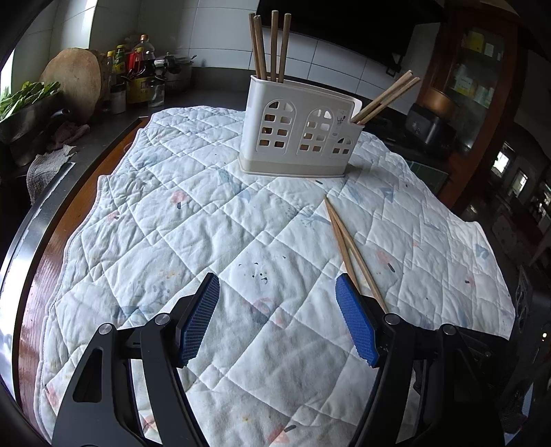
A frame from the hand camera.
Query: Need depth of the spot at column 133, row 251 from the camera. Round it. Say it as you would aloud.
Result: Eighteen centimetres.
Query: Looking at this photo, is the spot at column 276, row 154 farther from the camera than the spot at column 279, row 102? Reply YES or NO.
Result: YES.
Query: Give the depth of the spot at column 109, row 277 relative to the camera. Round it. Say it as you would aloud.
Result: Fifteen centimetres.
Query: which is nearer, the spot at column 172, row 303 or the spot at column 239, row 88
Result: The spot at column 172, row 303.
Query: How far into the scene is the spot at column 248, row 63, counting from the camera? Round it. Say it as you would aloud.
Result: Eighty-six centimetres.
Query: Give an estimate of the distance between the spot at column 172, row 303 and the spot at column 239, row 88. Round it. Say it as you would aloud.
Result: One hundred nine centimetres.
